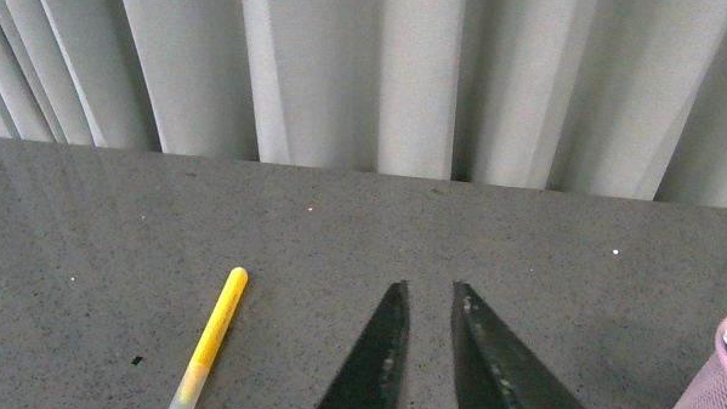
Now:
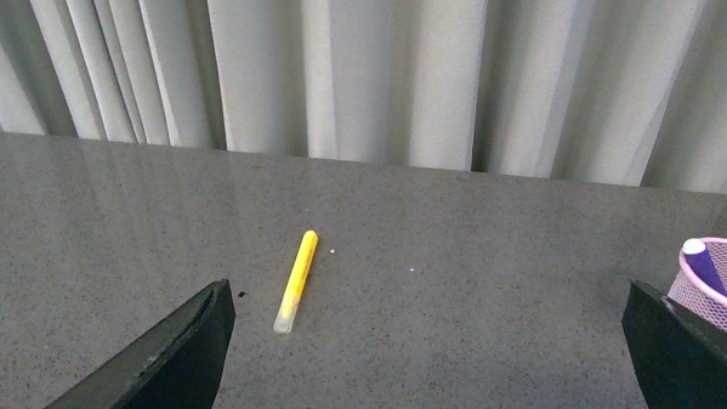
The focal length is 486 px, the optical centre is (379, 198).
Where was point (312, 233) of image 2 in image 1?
[240, 271]
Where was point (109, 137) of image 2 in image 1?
[22, 135]
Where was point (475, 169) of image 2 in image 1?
[456, 177]
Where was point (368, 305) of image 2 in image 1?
[299, 377]
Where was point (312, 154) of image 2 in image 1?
[262, 157]
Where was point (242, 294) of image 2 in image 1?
[137, 360]
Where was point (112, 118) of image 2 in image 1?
[22, 115]
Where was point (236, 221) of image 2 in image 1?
[151, 250]
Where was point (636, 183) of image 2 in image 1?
[650, 196]
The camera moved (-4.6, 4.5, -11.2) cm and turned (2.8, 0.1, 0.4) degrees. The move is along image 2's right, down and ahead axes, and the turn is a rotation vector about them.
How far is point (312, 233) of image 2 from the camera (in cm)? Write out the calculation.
In image 1: (240, 271)
Lens distortion: small
Corrected for the turn = (240, 271) rotated by (-2.8, -0.1, -0.4) degrees = (238, 297)
Parallax in x = 238 - 312 = -74 px
Pixels from centre = 238 - 379 = -141 px
Depth = (focal length · move right - pixels from centre · move ahead) / parallax = (486 · (-4.6) - (-141) · (-11.2)) / (-74) = (-2235.6 - 1579.2) / (-74) = -3814.8 / (-74) = 51.6 cm
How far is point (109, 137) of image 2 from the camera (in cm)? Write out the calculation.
In image 1: (22, 135)
Lens distortion: small
Corrected for the turn = (22, 135) rotated by (-2.8, -0.1, -0.4) degrees = (22, 161)
Parallax in x = 22 - 109 = -87 px
Pixels from centre = 22 - 379 = -357 px
Depth = (focal length · move right - pixels from centre · move ahead) / parallax = (486 · (-4.6) - (-357) · (-11.2)) / (-87) = (-2235.6 - 3998.4) / (-87) = -6234 / (-87) = 71.7 cm
